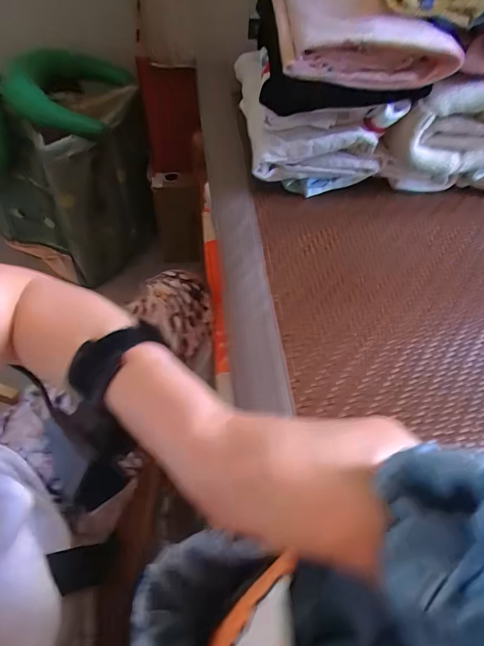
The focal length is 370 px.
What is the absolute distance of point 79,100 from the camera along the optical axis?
0.786m

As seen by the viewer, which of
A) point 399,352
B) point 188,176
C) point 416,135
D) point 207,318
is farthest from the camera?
point 188,176

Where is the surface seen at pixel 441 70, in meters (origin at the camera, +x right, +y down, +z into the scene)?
(0.159, -0.201, 0.298)

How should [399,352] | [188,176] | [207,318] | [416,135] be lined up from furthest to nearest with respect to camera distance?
[188,176] > [207,318] > [416,135] > [399,352]

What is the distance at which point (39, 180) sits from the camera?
0.862 meters

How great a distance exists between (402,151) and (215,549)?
36.5cm

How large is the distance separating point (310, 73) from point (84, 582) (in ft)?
1.512

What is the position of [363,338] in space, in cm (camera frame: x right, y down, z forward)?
(9.8, 1.3, 30.6)

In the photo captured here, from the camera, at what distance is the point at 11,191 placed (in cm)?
90.3

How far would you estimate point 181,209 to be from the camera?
0.876m

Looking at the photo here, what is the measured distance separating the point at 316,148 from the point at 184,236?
2.024 ft

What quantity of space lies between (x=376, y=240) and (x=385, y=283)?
0.172 ft

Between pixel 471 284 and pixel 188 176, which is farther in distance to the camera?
pixel 188 176

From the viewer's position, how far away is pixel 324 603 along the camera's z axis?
145mm

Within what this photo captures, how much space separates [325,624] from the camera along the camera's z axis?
0.145m

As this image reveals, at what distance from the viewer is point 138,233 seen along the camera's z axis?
3.063 ft

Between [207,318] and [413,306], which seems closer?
[413,306]

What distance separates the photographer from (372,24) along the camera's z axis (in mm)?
286

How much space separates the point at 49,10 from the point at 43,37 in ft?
0.402

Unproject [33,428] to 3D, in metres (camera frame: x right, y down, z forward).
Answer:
(-0.233, 0.117, 0.413)

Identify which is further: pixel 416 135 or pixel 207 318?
pixel 207 318

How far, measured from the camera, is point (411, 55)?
0.298m

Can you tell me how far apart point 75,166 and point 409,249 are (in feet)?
2.454
